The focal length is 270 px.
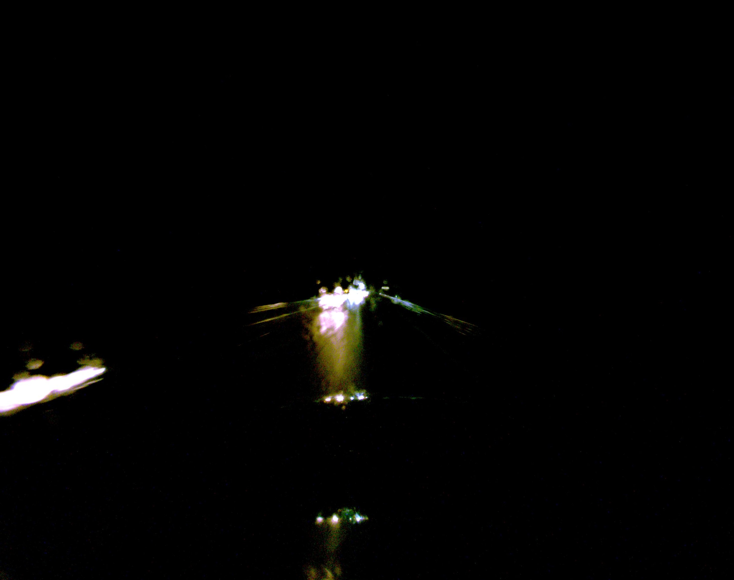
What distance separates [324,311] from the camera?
24.0m

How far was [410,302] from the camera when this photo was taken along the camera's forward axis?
3047 centimetres

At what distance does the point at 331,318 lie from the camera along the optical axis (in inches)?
946

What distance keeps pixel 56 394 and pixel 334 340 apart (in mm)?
6310

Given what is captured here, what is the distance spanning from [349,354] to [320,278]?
100.0ft

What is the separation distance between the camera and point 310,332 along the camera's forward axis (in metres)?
10.2

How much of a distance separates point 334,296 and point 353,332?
14.3 m

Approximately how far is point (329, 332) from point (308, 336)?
3.89 ft

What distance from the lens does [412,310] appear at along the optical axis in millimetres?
17925

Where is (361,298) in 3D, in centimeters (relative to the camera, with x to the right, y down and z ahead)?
(-212, 193, 5321)

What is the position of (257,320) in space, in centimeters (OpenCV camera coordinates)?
(-241, 66, 576)

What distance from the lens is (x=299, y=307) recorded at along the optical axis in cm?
2434

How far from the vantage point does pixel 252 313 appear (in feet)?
19.3

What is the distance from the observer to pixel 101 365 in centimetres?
279

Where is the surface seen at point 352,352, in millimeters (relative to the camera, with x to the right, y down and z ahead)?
(-506, 1612, 7034)

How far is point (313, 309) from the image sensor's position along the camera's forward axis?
2286cm

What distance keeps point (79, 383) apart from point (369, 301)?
76259 millimetres
